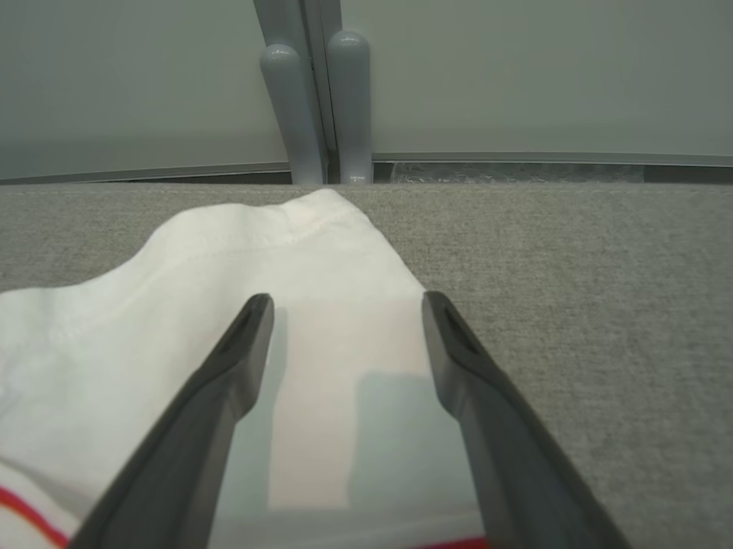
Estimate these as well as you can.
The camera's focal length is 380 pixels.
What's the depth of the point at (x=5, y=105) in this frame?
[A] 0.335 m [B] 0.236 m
A
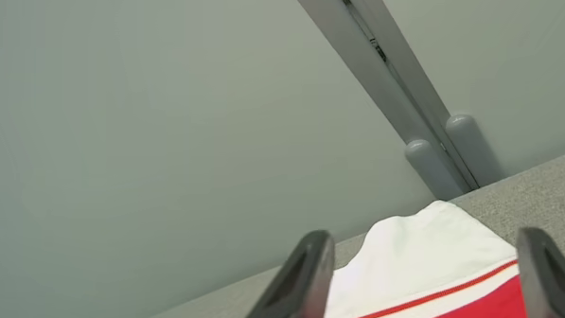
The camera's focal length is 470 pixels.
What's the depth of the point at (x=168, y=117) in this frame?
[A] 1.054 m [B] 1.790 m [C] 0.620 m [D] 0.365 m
C
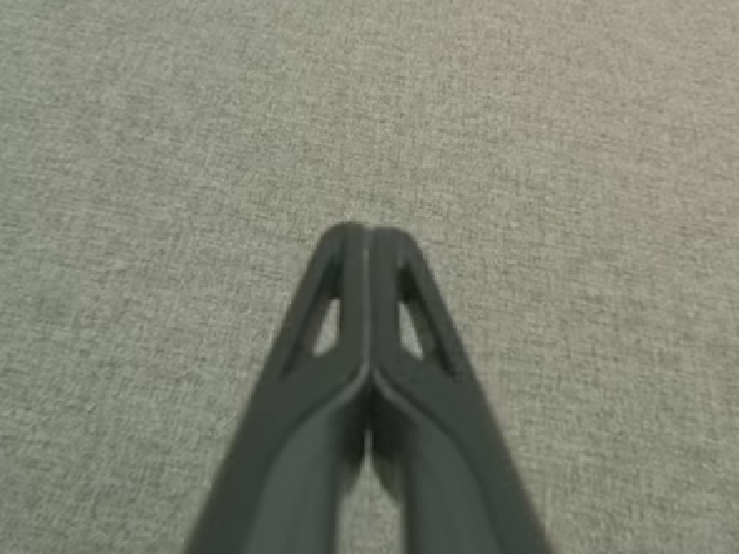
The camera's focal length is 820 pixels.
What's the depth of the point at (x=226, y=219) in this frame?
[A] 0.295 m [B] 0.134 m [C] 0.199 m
C
